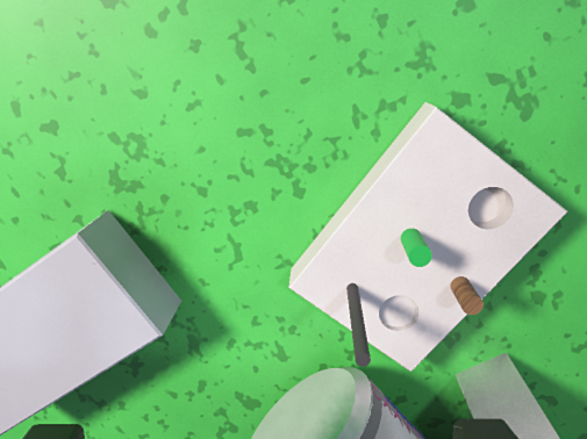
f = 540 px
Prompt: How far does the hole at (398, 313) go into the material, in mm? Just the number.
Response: 3

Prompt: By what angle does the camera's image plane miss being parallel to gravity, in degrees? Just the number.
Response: 73

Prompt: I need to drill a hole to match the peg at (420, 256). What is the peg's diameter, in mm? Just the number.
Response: 8

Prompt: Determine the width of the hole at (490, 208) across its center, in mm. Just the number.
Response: 16

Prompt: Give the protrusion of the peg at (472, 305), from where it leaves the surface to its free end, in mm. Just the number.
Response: 17

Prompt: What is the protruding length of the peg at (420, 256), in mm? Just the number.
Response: 19

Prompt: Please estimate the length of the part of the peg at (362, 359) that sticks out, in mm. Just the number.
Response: 50

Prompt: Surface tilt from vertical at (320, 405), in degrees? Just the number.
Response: 0

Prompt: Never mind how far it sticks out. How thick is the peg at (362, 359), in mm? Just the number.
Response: 5

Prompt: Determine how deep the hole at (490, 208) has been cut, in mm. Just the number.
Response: 9

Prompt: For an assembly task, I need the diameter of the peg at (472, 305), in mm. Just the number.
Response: 7

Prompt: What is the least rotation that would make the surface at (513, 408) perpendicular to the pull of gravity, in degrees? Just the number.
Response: 90

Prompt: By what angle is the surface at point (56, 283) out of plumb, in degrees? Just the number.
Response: 90

